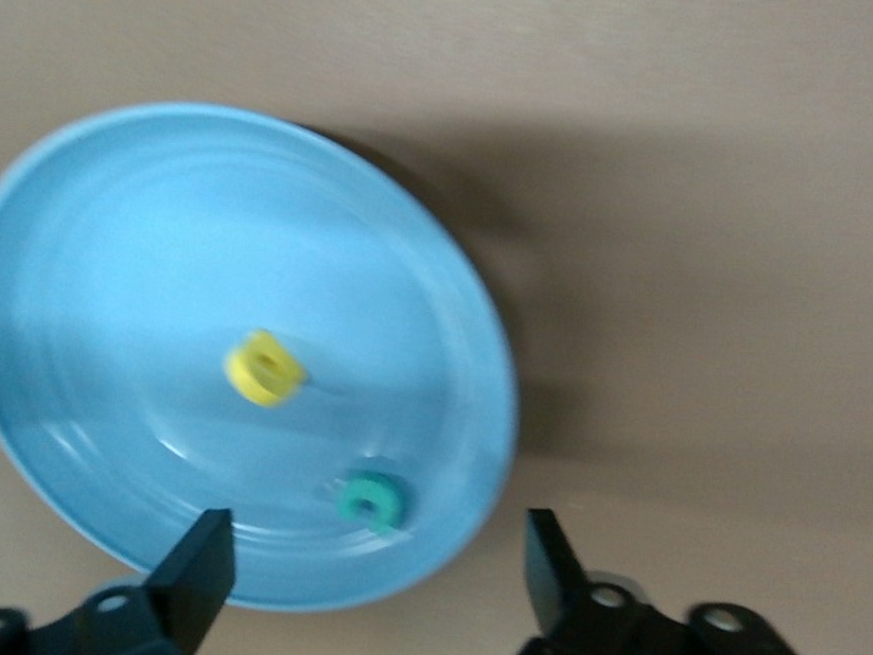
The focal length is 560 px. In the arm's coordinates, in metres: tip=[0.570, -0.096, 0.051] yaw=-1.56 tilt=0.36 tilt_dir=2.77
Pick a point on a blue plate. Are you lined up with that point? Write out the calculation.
Blue plate: at (156, 233)
Going straight down, the gripper lands at: (407, 420)
Error right in the picture ≈ -0.089 m
Error up in the picture ≈ 0.071 m
Picture right, in the arm's axes = (cos(yaw), sin(yaw)) = (cos(-1.56), sin(-1.56)) = (0.011, -1.000)
Picture up, in the arm's axes = (-sin(yaw), cos(yaw)) = (1.000, 0.011)
Move = error right × picture right + error up × picture up = -0.089 × (0.011, -1.000) + 0.071 × (1.000, 0.011) = (0.070, 0.090) m
Target = tip + move = (0.570, -0.096) + (0.070, 0.090) = (0.640, -0.006) m
Length of the move = √(0.070² + 0.090²) = 0.114 m
Lined up (within 0.02 m)? 0.114 ≥ 0.02, so no
